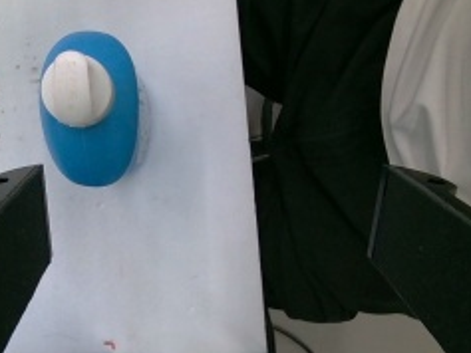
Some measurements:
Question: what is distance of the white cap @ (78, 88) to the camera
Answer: The white cap @ (78, 88) sits about 19.1 cm away.

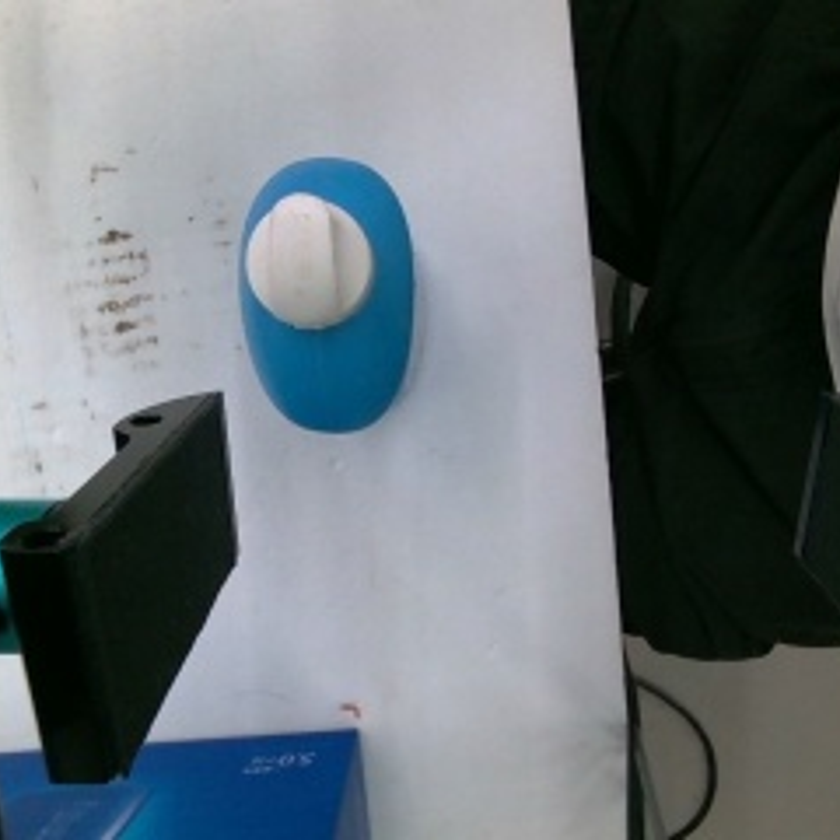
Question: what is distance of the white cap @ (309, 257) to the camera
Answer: The white cap @ (309, 257) sits about 19.1 cm away.

